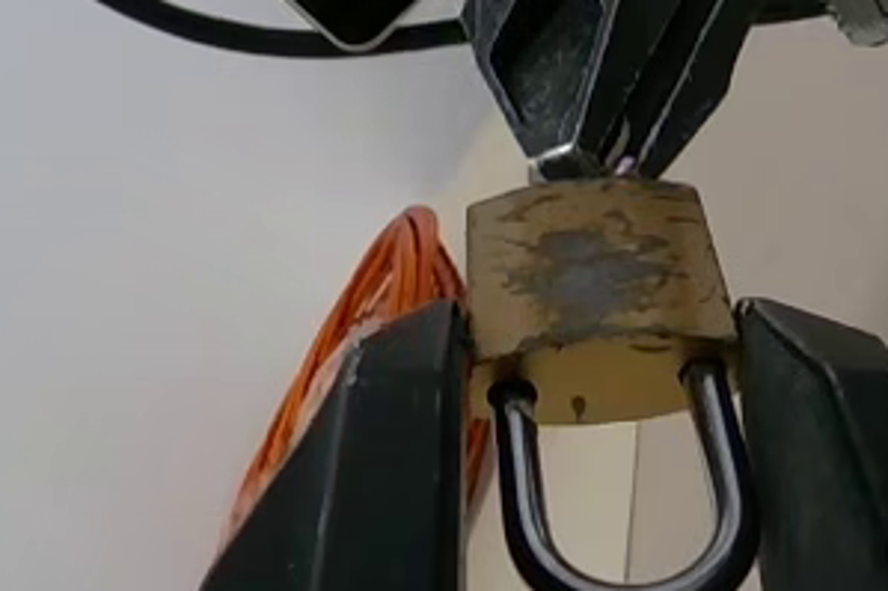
Question: Determine whether the small golden-brass rectangular padlock is narrower than 4 centimetres. Format: JSON
Answer: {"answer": true}

Question: How much distance separates the camera from the small golden-brass rectangular padlock? [centimeters] Round it. Format: JSON
Answer: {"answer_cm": 11}

